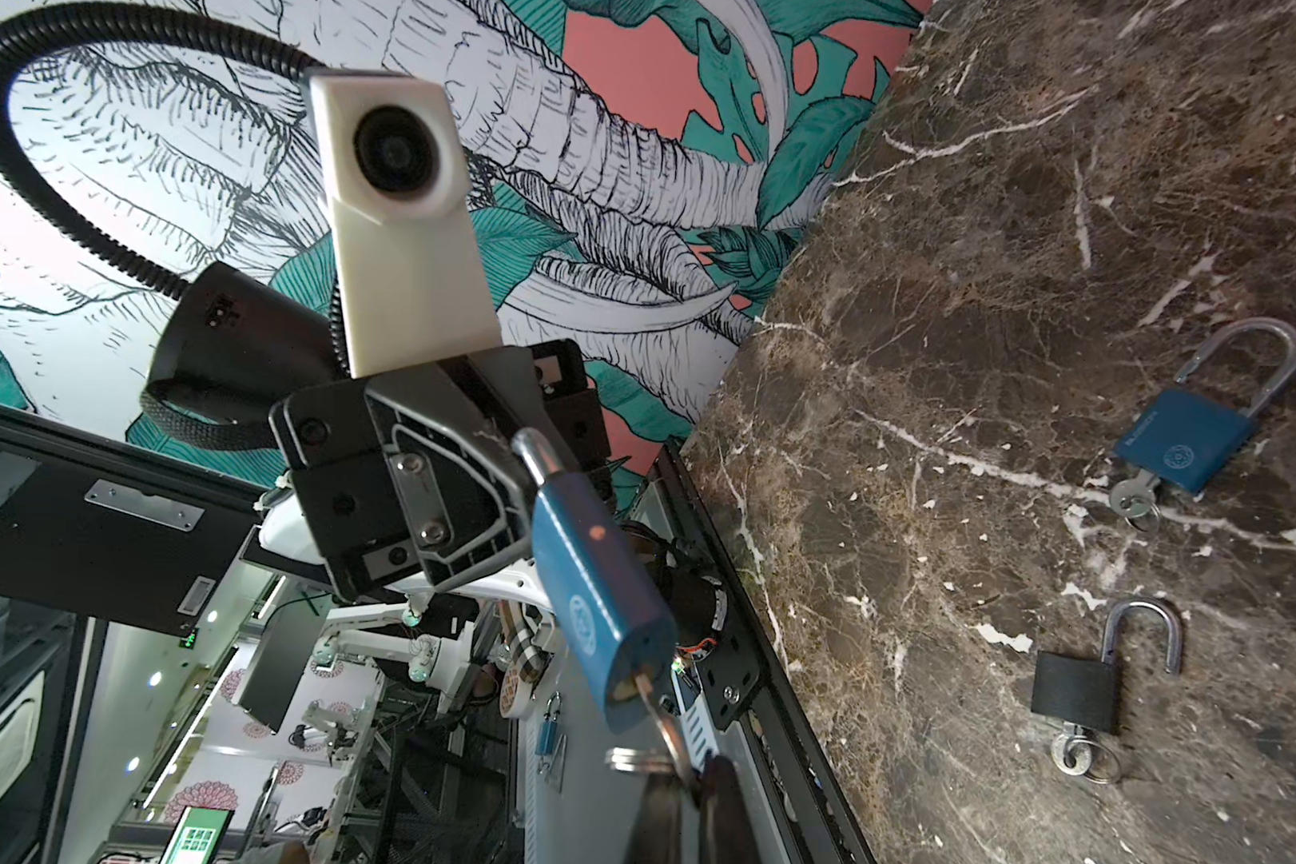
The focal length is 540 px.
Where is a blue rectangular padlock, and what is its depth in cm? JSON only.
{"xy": [1188, 433], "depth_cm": 23.8}
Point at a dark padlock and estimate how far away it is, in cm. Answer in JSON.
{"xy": [1076, 686], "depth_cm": 24.4}
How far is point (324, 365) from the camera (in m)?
0.221
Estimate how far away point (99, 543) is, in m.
0.675
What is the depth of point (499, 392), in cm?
15.5
